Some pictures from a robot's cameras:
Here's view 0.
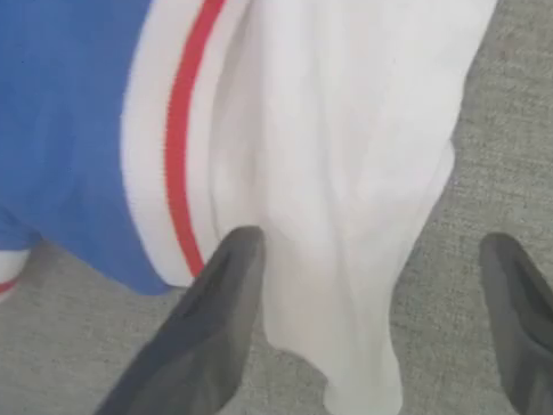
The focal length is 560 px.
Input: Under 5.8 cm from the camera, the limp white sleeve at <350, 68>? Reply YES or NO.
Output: NO
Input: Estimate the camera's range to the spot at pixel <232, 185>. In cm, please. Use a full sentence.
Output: Seen from the camera, the spot at pixel <232, 185> lies at a depth of 12.1 cm.
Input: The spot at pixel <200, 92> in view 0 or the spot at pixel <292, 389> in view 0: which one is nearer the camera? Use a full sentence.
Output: Between the spot at pixel <200, 92> in view 0 and the spot at pixel <292, 389> in view 0, the one more in the foreground is the spot at pixel <200, 92> in view 0.
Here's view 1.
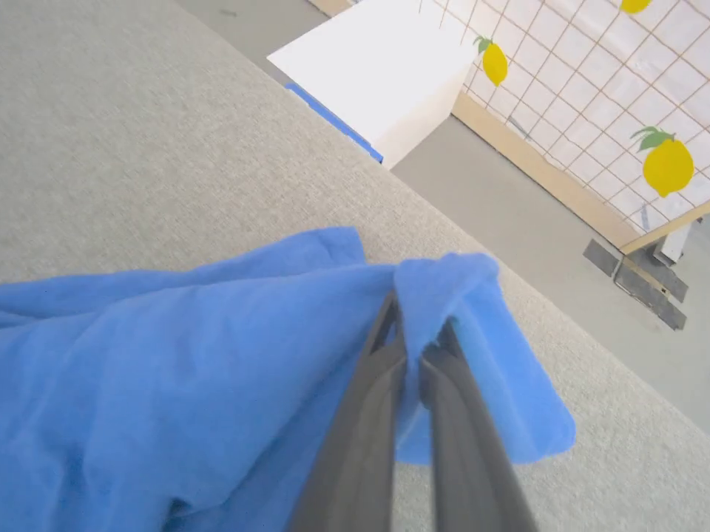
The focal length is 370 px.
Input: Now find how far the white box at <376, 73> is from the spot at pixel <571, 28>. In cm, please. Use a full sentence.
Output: The spot at pixel <571, 28> and the white box at <376, 73> are 30.2 cm apart.
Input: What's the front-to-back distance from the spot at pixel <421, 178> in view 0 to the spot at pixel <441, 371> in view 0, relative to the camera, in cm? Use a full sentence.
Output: The extra depth of the spot at pixel <441, 371> in view 0 over the spot at pixel <421, 178> in view 0 is 2.1 cm.
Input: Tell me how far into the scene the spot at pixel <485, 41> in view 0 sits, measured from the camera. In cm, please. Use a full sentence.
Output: The distance from the camera to the spot at pixel <485, 41> in view 0 is 11.2 cm.
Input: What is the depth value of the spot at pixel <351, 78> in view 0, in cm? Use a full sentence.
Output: From the look of it, the spot at pixel <351, 78> in view 0 is 10.8 cm from the camera.
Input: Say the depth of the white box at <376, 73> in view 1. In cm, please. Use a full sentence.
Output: The camera is separated from the white box at <376, 73> in view 1 by 59.7 cm.
